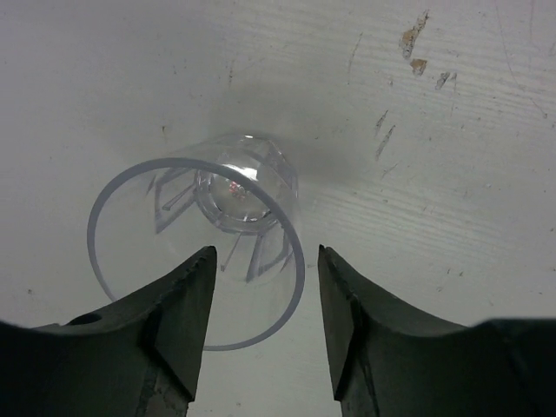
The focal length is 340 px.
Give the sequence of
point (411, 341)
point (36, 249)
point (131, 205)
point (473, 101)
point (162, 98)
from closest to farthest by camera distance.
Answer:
point (411, 341) → point (473, 101) → point (162, 98) → point (131, 205) → point (36, 249)

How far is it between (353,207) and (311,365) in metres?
0.14

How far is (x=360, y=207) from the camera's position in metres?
0.20

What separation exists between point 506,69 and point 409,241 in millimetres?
104

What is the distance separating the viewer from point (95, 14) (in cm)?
17.9

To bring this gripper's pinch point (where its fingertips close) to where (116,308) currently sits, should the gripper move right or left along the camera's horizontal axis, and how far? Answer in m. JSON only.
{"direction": "left", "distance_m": 0.033}

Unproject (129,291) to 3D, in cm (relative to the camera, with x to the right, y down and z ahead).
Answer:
(-11.6, 6.1, 25.4)

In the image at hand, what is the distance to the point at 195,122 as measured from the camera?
196mm

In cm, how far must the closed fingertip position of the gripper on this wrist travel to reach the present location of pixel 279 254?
7.6

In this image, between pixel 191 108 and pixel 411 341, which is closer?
pixel 411 341

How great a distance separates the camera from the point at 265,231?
218 mm

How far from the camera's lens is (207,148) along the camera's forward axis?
0.648ft

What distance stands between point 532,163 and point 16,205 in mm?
329

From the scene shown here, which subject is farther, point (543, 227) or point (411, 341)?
point (543, 227)

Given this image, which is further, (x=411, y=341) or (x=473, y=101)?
(x=473, y=101)

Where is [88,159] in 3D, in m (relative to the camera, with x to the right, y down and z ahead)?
(-0.125, -0.033, 0.215)

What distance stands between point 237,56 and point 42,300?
0.25 meters

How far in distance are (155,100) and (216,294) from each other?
13.6 centimetres

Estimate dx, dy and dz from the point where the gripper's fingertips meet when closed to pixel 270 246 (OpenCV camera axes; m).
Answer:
(0.000, -0.001, 0.074)

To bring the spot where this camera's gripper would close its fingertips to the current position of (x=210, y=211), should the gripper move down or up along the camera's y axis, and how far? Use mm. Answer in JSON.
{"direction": "up", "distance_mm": 24}

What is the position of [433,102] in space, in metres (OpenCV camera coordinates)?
(0.078, -0.057, 0.175)

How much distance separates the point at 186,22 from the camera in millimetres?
175

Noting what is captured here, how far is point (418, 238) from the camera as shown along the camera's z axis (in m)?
0.21

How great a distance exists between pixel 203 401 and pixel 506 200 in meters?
0.28

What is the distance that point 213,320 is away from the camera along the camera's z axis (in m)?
0.26

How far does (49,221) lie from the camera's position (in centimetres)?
23.8

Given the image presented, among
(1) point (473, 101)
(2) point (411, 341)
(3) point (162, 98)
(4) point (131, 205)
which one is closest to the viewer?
(2) point (411, 341)
